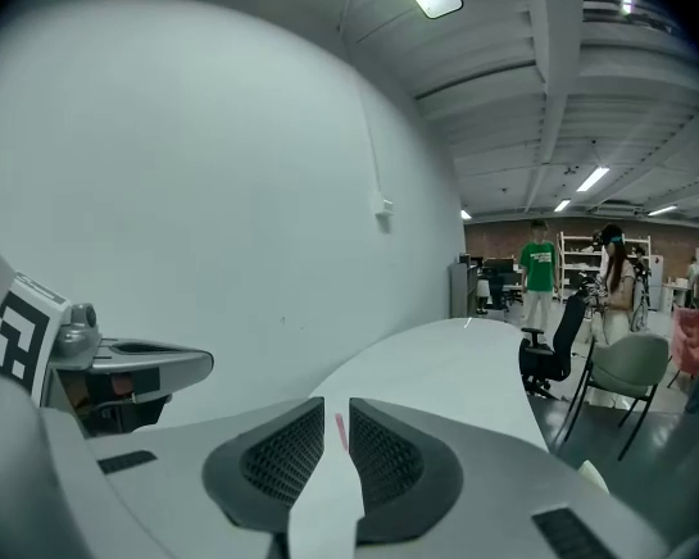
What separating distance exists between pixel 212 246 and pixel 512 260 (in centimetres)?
456.7

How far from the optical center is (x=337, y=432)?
33.7 cm

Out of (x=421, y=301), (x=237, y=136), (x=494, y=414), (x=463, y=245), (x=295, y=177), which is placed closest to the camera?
(x=494, y=414)

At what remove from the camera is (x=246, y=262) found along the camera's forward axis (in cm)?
42.9

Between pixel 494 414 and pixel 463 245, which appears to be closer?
pixel 494 414

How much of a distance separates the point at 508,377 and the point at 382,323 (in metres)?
0.520

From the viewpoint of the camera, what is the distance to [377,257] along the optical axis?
0.820 meters

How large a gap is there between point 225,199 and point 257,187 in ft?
0.299

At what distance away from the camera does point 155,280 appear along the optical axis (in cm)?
28.2

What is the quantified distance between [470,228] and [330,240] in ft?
18.860

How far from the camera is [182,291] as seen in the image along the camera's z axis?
1.053ft

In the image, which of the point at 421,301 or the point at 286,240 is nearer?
the point at 286,240

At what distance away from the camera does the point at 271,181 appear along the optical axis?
1.571 ft

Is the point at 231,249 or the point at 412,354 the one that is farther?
the point at 412,354

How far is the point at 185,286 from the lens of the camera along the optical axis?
0.325 meters

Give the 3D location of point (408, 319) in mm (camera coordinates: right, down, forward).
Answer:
(324, 216, 1027)

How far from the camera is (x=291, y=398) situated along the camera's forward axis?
0.487m

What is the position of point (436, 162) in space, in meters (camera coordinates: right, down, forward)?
(0.788, -1.068, 1.584)

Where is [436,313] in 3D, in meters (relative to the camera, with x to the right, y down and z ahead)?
(0.659, 0.246, 1.392)

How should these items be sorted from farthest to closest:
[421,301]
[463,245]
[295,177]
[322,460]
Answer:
[463,245]
[421,301]
[295,177]
[322,460]

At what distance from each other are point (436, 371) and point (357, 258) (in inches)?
18.47

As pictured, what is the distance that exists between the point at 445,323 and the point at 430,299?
1.116 feet

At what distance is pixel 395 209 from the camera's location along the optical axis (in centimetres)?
95.3
